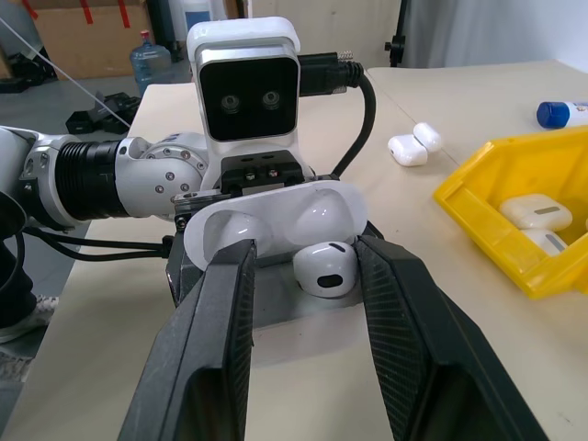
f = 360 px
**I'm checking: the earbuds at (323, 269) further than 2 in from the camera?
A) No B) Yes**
B

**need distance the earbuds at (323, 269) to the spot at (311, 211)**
0.7 in

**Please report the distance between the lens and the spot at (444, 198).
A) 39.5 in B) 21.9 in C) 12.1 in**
C

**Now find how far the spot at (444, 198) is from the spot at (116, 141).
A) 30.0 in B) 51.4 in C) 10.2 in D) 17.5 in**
C

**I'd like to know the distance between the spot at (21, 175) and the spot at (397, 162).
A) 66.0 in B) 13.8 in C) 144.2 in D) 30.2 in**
B

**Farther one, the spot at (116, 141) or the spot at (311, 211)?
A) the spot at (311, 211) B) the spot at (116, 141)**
B

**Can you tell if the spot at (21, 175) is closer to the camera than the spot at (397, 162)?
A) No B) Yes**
B

